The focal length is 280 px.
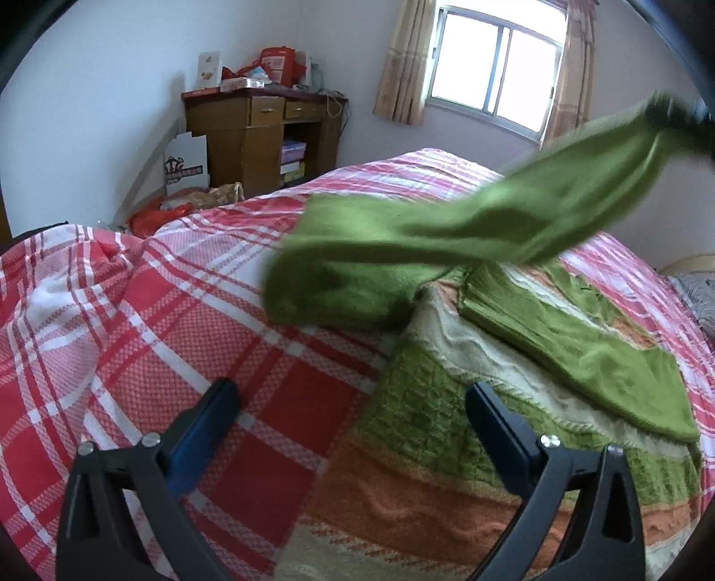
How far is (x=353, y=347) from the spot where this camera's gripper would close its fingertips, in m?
0.014

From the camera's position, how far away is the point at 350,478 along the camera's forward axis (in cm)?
8.0

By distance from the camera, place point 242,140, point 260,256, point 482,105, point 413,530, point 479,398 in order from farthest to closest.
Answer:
1. point 482,105
2. point 242,140
3. point 260,256
4. point 479,398
5. point 413,530

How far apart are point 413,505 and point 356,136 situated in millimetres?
2343

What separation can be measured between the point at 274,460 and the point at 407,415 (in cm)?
5.3

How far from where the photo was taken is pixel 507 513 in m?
0.071

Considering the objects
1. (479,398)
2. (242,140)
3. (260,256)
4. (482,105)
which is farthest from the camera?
(482,105)

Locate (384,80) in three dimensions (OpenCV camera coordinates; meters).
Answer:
(0.261, -1.653, 1.506)

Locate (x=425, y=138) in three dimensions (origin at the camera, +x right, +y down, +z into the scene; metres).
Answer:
(0.580, -1.269, 1.752)

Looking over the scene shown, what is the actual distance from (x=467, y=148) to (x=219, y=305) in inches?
84.97

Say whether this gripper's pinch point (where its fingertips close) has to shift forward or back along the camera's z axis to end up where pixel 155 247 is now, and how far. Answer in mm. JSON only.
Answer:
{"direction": "forward", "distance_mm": 41}

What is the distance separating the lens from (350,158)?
2054 millimetres

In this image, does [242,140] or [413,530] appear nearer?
[413,530]

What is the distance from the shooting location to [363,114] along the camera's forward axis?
5.891 ft

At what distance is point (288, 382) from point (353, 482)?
51mm

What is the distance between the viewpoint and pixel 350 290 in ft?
0.448

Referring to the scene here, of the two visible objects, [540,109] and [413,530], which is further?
[540,109]

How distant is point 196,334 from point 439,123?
2190 mm

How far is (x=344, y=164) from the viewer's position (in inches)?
82.64

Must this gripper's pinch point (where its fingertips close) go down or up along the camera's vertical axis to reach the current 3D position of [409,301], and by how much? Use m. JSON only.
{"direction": "up", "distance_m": 0.037}

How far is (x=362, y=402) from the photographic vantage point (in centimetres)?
11.1

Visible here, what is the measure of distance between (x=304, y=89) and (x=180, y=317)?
215.7 cm

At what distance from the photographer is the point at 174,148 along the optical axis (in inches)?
45.43

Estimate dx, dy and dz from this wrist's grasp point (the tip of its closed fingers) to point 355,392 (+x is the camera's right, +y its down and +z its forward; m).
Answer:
(0.003, 0.003, -0.017)

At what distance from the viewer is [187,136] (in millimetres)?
1139

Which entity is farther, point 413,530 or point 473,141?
point 473,141

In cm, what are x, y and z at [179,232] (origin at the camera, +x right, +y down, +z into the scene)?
(-14.7, -6.3, 20.0)
